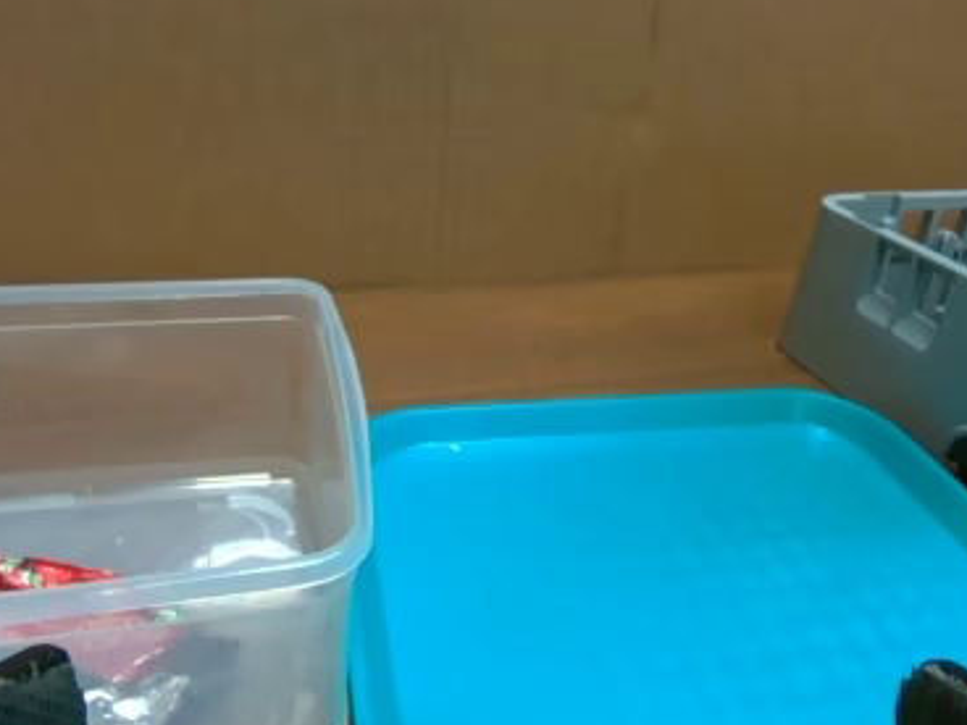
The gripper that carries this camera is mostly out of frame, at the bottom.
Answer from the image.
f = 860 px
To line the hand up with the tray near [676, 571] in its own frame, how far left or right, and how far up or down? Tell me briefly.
Move 7.9 centimetres to the right and 16.1 centimetres down.
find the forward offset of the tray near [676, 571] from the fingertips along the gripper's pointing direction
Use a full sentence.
Depth-wise, along the approach, the tray near [676, 571] lies in front of the fingers by 22.8 centimetres.
